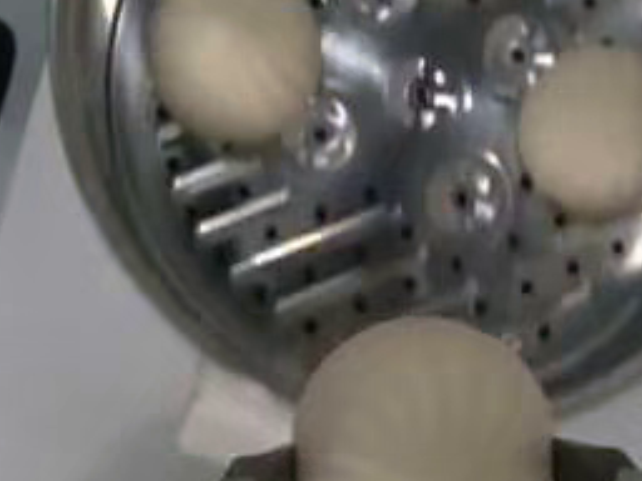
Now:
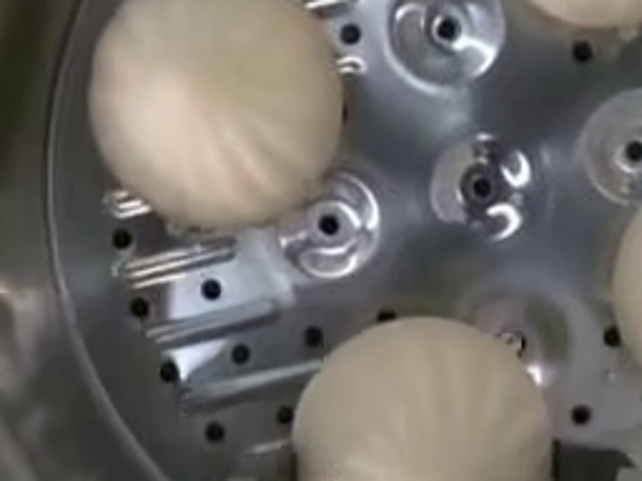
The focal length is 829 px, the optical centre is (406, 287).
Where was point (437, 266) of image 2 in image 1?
[398, 151]
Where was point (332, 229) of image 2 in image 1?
[322, 137]
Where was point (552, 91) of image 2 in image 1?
[458, 23]
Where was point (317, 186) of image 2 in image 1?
[310, 107]
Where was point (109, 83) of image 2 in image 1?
[168, 43]
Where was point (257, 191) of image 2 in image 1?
[277, 107]
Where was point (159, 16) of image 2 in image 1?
out of view
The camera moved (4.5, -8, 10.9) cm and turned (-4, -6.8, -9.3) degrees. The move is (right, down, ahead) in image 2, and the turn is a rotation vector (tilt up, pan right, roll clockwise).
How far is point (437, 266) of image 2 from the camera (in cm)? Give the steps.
Match in image 1: (398, 151)
Lens distortion: small
Corrected for the turn = (398, 151) rotated by (4, 6.8, 9.3) degrees = (524, 98)
Disparity in y = 98 − 266 = -168 px
Pixels from centre = 98 − 287 = -189 px
Depth = (focal length × move down − pixels from centre × move ahead) ÷ disparity = (829 × (-8) − (-189) × 10.9) ÷ (-168) = (-6632 − (-2060.1)) ÷ (-168) = -4571.9 ÷ (-168) = 27.2 cm
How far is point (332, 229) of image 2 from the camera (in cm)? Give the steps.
Match in image 1: (322, 137)
Lens distortion: small
Corrected for the turn = (322, 137) rotated by (4, 6.8, 9.3) degrees = (450, 73)
Disparity in y = 73 − 229 = -156 px
Pixels from centre = 73 − 287 = -214 px
Depth = (focal length × move down − pixels from centre × move ahead) ÷ disparity = (829 × (-8) − (-214) × 10.9) ÷ (-156) = (-6632 − (-2332.6)) ÷ (-156) = -4299.4 ÷ (-156) = 27.6 cm
